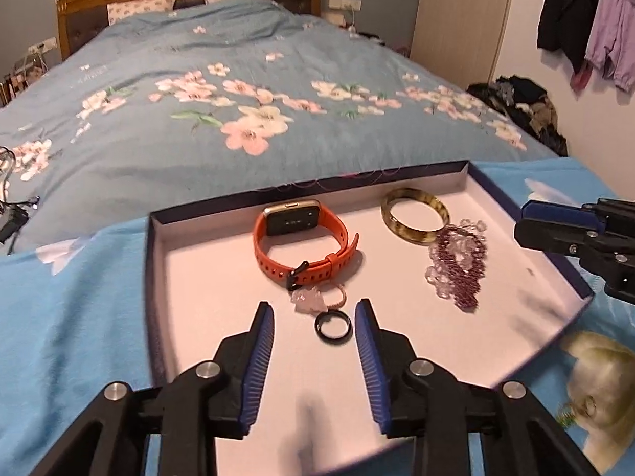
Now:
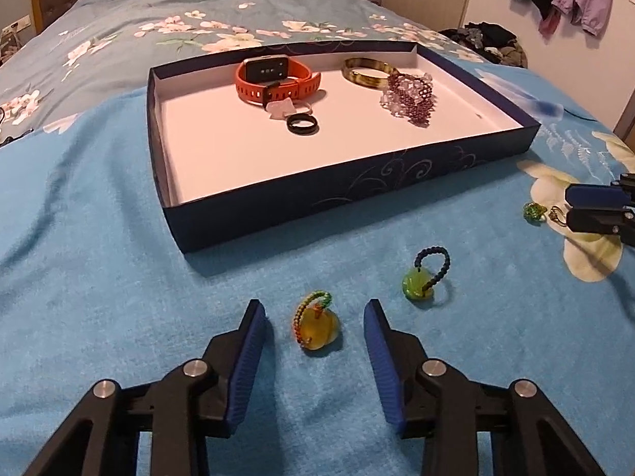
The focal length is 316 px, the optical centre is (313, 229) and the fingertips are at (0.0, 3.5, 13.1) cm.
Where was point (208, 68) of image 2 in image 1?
[221, 212]
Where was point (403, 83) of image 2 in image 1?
[453, 241]
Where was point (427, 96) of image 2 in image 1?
[478, 259]
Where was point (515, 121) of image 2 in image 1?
[569, 288]
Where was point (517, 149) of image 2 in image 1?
[565, 327]
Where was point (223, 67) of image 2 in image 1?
[239, 210]
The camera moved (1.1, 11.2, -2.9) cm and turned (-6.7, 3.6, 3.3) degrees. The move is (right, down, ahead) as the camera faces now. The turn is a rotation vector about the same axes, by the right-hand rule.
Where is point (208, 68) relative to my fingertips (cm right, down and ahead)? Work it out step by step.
Same point in image 1: (221, 212)
Lens distortion: too large to triangulate
Estimated depth: about 24.6 cm
Right of the camera: about -9.4 cm
Down from the camera: about -14.4 cm
From the fingertips = (right, down, depth) - fingertips = (-9.4, -14.4, 24.6) - (0.0, 3.5, 13.1) = (-9.4, -17.9, 11.5) cm
Would closing now pinch that exact spot? no
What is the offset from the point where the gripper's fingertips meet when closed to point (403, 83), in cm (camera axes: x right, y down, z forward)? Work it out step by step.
Same point in image 1: (453, 241)
Lens distortion: too large to triangulate
Estimated depth: about 26.5 cm
Right of the camera: about 8.4 cm
Down from the camera: about -13.7 cm
From the fingertips = (right, down, depth) - fingertips = (8.4, -13.7, 26.5) - (0.0, 3.5, 13.1) = (8.4, -17.2, 13.4) cm
Would closing now pinch that exact spot? no
